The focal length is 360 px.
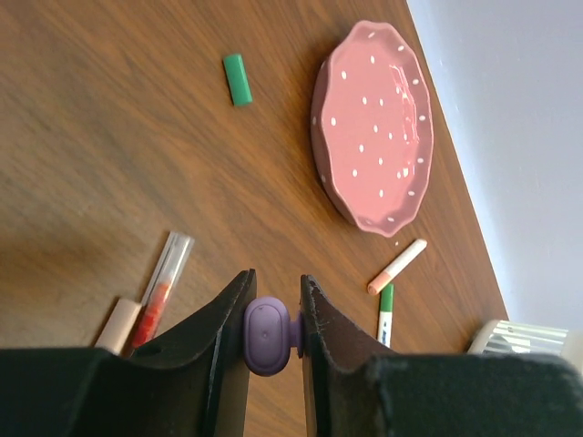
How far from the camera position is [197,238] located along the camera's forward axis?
0.22 metres

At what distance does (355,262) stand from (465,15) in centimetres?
31.6

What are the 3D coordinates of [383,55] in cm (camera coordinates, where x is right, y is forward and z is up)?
(8.4, 34.5, 16.2)

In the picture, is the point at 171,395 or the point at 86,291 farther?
the point at 86,291

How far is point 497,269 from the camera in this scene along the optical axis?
2.337ft

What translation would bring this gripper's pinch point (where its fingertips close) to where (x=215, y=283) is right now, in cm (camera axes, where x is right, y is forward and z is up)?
(-4.5, 8.3, -1.6)

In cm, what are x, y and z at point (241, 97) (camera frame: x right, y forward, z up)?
(-3.6, 22.9, 8.0)

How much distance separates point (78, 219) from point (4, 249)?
3.1cm

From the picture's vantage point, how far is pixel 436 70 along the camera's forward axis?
0.46 metres

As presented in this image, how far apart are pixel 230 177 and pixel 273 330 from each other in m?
0.15

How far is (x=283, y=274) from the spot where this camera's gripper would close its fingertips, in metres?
0.13

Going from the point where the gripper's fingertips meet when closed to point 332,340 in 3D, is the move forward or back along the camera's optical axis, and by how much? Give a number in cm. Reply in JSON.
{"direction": "back", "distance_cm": 6.8}

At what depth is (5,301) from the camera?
154mm

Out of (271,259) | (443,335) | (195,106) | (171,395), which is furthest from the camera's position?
(443,335)

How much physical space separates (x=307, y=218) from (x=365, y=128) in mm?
107

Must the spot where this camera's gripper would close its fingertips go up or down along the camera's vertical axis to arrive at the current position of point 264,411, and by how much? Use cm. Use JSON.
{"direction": "down", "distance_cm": 12.0}

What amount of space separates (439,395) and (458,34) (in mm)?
496

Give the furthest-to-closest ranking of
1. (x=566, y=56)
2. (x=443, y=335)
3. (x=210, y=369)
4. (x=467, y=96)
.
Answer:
(x=443, y=335), (x=467, y=96), (x=566, y=56), (x=210, y=369)

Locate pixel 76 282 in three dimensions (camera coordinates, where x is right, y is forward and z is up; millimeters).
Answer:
(-109, 173, -30)

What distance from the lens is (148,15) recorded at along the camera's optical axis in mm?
192

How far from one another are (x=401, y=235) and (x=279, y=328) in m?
0.33

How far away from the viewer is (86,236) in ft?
0.57

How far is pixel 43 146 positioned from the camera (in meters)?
0.16

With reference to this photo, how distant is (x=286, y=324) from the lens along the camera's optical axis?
0.11 meters

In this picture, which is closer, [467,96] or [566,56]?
[566,56]

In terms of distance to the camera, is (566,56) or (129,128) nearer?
(129,128)

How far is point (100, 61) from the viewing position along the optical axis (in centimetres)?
17.6
